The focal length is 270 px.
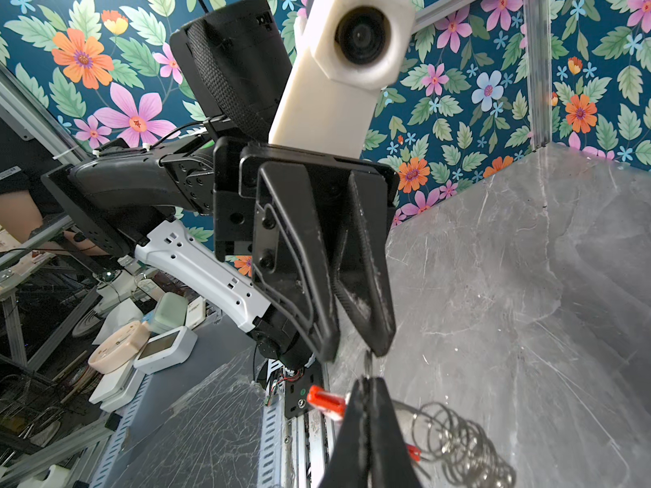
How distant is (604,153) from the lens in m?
0.529

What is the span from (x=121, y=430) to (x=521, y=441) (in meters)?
0.782

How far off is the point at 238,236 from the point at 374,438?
117 mm

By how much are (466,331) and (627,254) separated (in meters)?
0.278

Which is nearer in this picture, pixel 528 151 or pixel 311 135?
pixel 311 135

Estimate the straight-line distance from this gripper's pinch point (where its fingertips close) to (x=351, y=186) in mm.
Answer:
83

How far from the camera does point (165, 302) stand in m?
0.889

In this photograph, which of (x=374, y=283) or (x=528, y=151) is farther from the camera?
(x=528, y=151)

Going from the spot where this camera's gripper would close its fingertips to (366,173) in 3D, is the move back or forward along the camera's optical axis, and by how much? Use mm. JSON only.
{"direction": "forward", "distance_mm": 44}

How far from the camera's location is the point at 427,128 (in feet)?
2.207

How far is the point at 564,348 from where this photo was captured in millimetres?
332

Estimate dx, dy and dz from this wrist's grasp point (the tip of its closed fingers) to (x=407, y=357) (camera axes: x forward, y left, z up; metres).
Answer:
(0.354, -0.125, -0.131)

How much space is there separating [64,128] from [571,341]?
0.954 meters

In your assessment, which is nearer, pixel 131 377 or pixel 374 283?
pixel 374 283

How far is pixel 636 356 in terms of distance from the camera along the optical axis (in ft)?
0.934

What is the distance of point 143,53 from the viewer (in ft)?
1.869

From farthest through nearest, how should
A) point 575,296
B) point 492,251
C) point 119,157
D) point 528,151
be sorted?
point 528,151 > point 492,251 > point 575,296 > point 119,157

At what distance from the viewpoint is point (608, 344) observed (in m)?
0.308

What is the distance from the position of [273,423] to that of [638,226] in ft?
2.274

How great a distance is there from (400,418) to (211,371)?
454mm

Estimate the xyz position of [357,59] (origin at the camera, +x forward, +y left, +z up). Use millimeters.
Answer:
(106, -13, 68)

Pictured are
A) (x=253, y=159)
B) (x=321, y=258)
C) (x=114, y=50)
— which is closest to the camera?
(x=321, y=258)

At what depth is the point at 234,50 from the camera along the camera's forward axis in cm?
17.0

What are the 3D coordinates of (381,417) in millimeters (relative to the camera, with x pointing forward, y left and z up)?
(73, -15, -43)

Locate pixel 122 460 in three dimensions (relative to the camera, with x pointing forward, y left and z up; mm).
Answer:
(617, 385, -392)

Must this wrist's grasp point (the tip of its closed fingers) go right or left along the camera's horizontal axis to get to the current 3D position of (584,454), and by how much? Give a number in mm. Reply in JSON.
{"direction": "right", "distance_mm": 265}

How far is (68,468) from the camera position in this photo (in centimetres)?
69.4
